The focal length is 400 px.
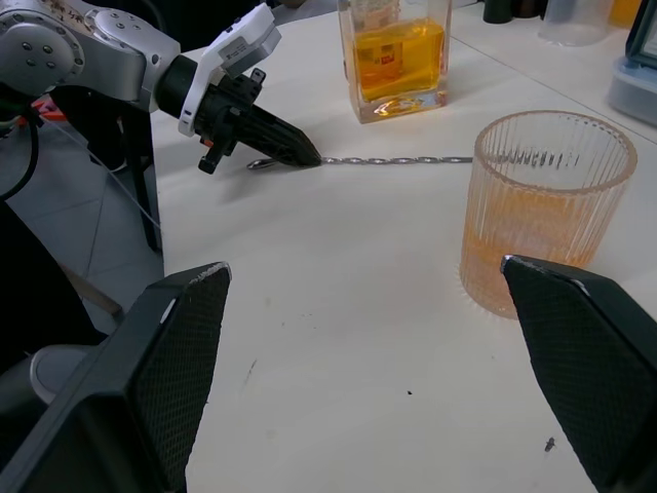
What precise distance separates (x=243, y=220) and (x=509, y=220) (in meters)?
0.202

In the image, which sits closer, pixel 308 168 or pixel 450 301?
pixel 450 301

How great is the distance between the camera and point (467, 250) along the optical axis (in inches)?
9.28

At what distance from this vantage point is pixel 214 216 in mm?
330

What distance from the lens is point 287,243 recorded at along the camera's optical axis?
0.298 metres

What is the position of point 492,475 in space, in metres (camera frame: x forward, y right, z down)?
(0.179, 0.074, 0.104)

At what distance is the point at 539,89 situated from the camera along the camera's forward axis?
40.6cm

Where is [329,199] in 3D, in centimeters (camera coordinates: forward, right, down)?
(32.8, 0.1, -3.5)

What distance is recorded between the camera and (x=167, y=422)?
66 mm

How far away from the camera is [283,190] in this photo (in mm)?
342

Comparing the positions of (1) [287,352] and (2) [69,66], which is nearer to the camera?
(1) [287,352]

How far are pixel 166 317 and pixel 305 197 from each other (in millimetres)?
270

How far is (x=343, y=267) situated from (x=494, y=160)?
0.116m

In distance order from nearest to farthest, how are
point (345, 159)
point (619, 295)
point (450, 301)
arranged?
point (619, 295) < point (450, 301) < point (345, 159)

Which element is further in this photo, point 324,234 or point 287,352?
point 324,234

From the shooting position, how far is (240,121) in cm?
32.0

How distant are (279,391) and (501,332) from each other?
0.129 metres

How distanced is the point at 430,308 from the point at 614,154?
123 mm

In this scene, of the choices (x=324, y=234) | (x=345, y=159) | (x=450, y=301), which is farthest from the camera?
(x=345, y=159)

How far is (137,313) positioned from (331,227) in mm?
240

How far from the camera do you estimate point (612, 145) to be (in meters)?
0.191

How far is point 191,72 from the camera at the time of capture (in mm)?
313

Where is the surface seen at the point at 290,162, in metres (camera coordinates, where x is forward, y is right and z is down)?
(0.358, -0.034, -0.071)
